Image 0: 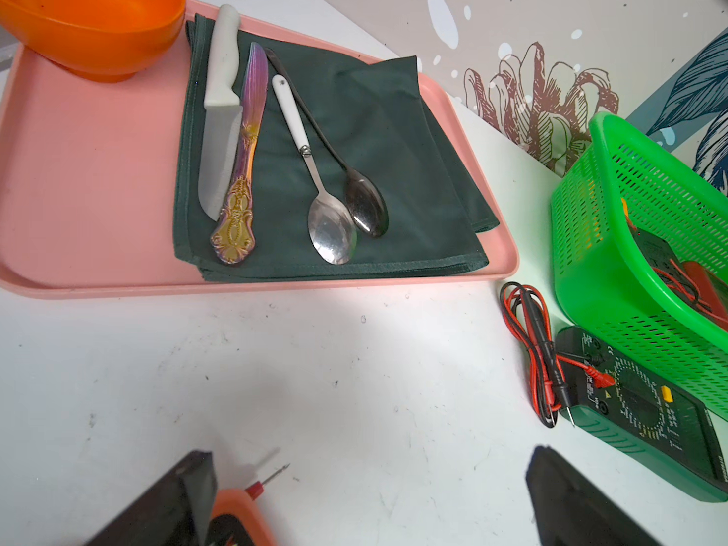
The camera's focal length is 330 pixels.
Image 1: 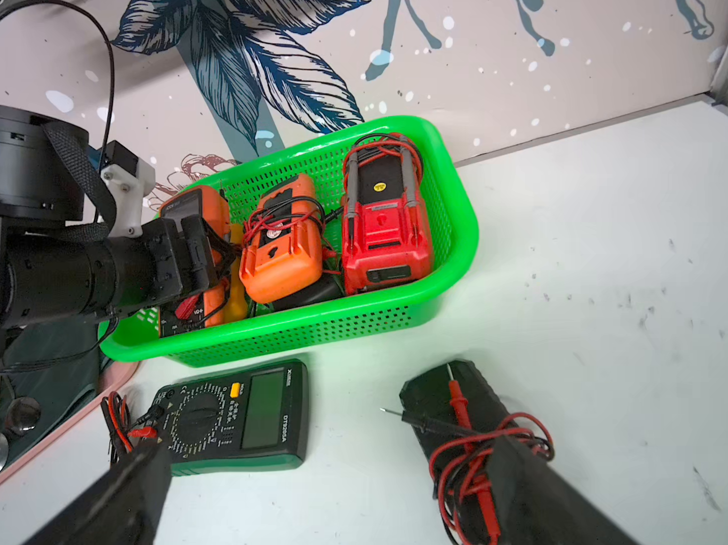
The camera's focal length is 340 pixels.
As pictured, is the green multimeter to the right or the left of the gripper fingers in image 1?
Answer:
left
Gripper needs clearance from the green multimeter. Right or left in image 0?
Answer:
left
